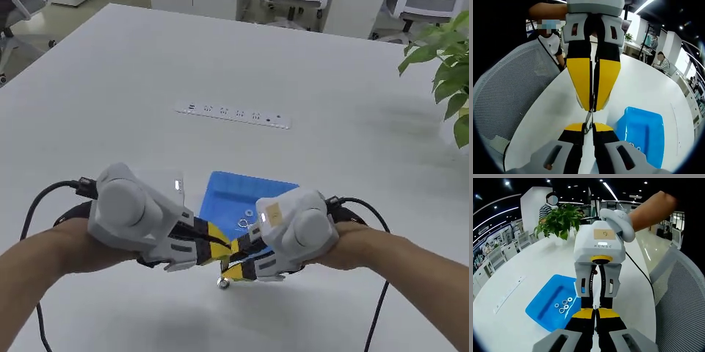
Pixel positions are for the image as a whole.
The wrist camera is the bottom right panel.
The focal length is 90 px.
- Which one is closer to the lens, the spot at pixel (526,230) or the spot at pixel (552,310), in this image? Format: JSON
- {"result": "spot at pixel (552,310)"}
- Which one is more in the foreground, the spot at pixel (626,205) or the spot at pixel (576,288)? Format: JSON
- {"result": "spot at pixel (576,288)"}
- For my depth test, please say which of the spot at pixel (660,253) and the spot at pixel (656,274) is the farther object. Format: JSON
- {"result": "spot at pixel (660,253)"}
